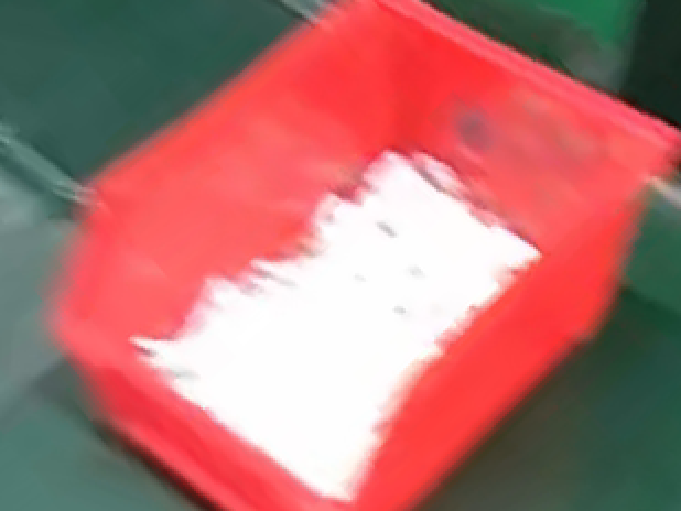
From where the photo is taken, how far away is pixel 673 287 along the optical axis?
467mm

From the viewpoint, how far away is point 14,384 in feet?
1.455

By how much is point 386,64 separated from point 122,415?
0.128 meters

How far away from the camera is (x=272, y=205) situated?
456 mm

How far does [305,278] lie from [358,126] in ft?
0.161

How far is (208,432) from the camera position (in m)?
0.397

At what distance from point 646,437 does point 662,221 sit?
0.275 ft

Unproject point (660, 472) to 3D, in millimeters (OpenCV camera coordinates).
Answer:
(86, 59, 420)

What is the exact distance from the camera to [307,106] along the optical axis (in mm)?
443

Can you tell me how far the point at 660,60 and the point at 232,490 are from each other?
198 mm

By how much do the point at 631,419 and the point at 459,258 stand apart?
0.080m

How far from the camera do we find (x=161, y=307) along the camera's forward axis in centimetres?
43.9

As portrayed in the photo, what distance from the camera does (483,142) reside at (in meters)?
0.463

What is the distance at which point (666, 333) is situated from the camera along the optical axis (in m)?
0.455

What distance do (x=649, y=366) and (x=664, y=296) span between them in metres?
0.027

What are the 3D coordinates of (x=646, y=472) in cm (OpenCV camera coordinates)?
(8.2, 5.9, 42.0)

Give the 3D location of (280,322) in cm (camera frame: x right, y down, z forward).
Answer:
(-1.8, 2.0, 45.5)

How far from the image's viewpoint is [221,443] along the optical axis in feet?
1.281
